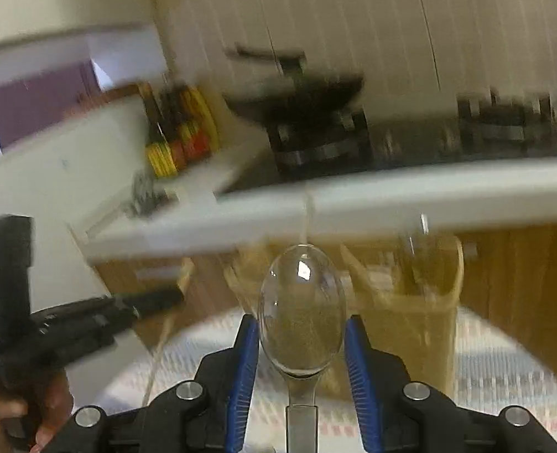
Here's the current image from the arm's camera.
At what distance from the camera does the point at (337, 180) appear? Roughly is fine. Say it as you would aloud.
fifty-two centimetres
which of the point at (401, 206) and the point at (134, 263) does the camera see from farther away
the point at (134, 263)
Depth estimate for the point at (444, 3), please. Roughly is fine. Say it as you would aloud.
seventy centimetres
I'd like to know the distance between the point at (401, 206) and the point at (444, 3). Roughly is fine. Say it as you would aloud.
seventy-one centimetres
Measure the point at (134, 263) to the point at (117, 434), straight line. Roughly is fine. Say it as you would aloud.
sixty-five centimetres
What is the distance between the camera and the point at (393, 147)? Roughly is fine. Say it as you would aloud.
sixty centimetres
